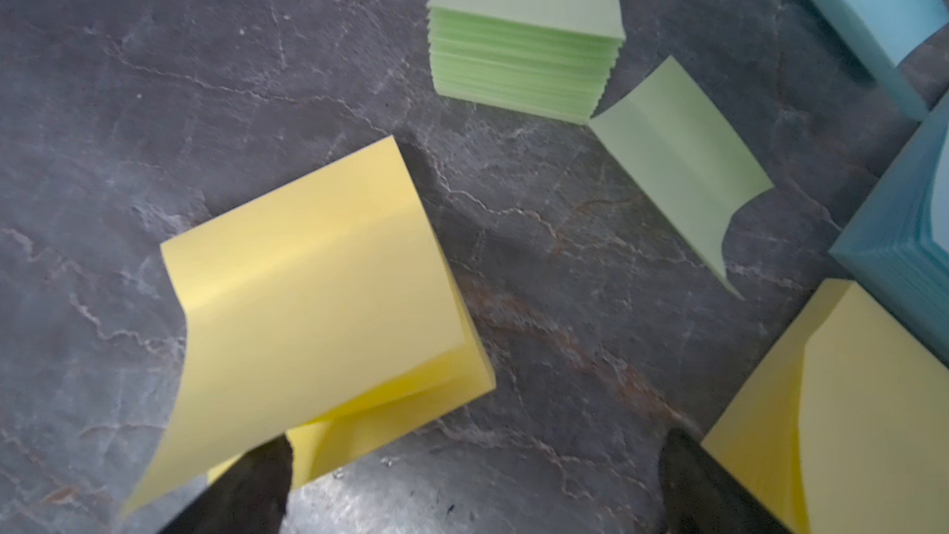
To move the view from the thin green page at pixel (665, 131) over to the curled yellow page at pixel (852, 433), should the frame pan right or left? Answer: right
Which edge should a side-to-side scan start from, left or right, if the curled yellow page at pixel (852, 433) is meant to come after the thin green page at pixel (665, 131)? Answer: left
